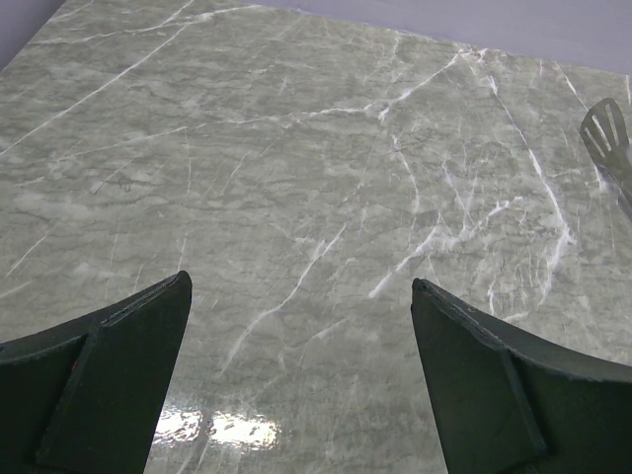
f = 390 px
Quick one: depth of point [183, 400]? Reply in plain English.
Point [183, 400] lies at roughly 20.0 centimetres from the camera.
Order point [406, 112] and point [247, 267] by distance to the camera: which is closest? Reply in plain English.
Of point [406, 112] and point [247, 267], nearest the camera position is point [247, 267].
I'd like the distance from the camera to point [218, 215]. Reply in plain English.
Measured from the camera, point [218, 215] is 26.6 centimetres away.
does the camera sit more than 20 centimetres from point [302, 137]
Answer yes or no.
Yes
